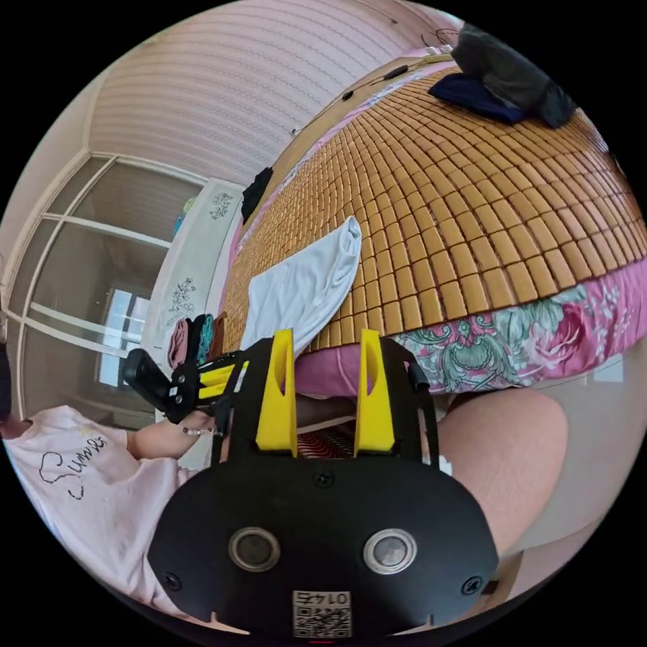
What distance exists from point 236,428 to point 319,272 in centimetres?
28.3

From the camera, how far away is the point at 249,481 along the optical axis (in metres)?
0.042

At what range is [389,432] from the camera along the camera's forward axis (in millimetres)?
61

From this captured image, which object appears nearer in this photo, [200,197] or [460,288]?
[460,288]

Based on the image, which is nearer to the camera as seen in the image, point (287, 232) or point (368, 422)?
point (368, 422)

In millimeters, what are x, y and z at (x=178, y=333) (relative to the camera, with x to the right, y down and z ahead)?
(-646, 10, 697)

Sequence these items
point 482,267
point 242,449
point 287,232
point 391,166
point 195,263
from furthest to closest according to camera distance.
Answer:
point 195,263 → point 287,232 → point 391,166 → point 482,267 → point 242,449

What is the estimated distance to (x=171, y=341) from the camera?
26.41 inches

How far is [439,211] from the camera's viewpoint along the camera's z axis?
0.566 ft

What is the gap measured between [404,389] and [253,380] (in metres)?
0.066

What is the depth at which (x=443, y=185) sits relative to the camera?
16.8cm

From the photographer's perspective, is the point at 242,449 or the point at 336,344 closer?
the point at 242,449

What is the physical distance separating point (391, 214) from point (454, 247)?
0.369 ft

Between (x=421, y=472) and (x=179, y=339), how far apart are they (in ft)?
3.068

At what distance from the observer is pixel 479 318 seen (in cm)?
13.6

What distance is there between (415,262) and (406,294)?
39mm

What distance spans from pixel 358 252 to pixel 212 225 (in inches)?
62.70

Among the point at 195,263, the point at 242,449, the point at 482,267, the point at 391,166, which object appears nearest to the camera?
the point at 242,449

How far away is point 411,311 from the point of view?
0.613ft

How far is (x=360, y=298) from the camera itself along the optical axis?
24.5 cm

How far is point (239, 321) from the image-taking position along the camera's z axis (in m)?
0.676

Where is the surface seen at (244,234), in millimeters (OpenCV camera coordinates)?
(-553, -661, 1143)

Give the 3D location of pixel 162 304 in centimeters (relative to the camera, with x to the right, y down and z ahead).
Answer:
(-109.2, -17.5, 99.1)
